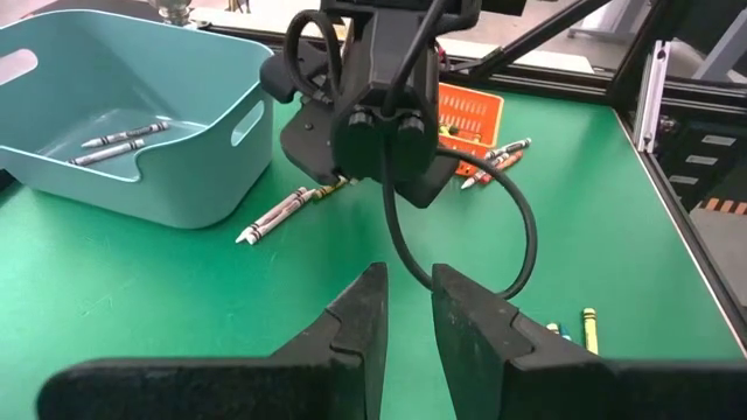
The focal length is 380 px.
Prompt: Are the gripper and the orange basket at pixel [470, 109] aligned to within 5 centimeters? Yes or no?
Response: no

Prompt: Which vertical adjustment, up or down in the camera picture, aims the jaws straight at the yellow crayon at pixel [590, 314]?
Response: down

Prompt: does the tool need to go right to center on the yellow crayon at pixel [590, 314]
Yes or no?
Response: yes

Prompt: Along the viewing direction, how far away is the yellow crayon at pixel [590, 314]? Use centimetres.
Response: 32.5 centimeters

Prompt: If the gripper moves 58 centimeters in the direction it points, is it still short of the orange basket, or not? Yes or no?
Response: no

